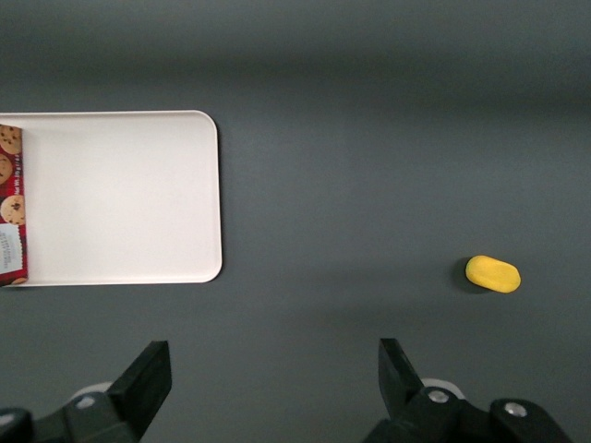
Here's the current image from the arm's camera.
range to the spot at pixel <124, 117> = 51.3 cm
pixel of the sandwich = not found
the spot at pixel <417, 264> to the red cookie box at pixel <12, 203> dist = 58.8 cm
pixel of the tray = <121, 199>
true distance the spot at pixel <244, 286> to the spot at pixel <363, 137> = 28.2 cm
